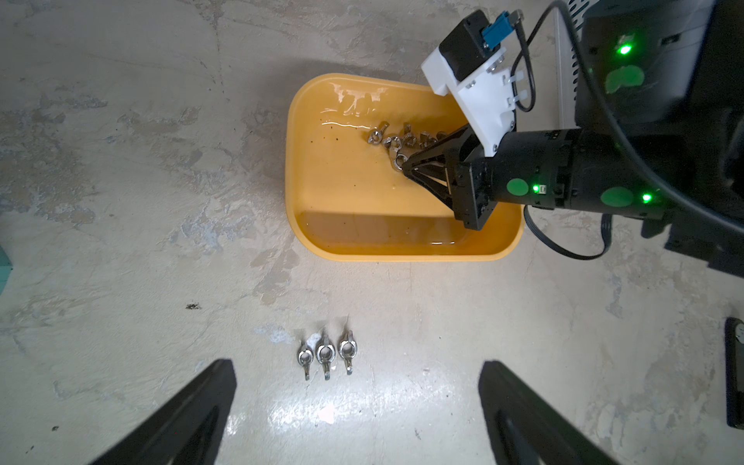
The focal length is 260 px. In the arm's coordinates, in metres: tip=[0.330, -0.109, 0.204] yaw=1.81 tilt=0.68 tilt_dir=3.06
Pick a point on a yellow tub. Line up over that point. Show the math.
Yellow tub: at (360, 214)
Going straight down, the gripper lands at: (316, 308)
Gap right in the picture ≈ 0.045 m
Gap up in the picture ≈ 0.095 m
Picture right, in the arm's axes = (cos(yaw), sin(yaw)) = (cos(1.81), sin(1.81)) = (-0.237, 0.972)
Picture up, in the arm's axes = (-sin(yaw), cos(yaw)) = (-0.972, -0.237)
Move = gap right × picture right + gap up × picture up = 0.045 × (-0.237, 0.972) + 0.095 × (-0.972, -0.237) = (-0.103, 0.021) m
New position = tip + move = (0.330, -0.109) + (-0.103, 0.021) = (0.227, -0.088) m
Length of the move = √((-0.103)² + 0.021²) = 0.105 m
Lined up before moving (within 0.02 m)? 0.105 ≥ 0.02, so no
